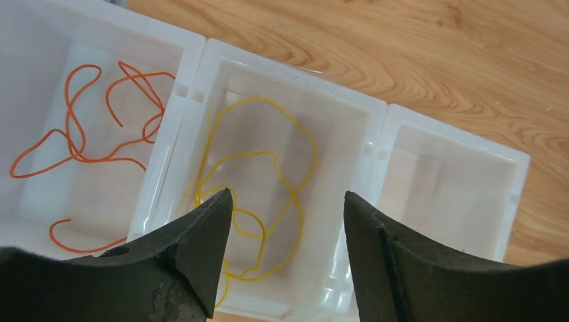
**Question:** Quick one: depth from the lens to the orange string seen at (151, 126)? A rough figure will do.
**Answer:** 24 centimetres.

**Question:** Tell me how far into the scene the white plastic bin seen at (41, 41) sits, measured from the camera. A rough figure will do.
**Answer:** 19 centimetres.

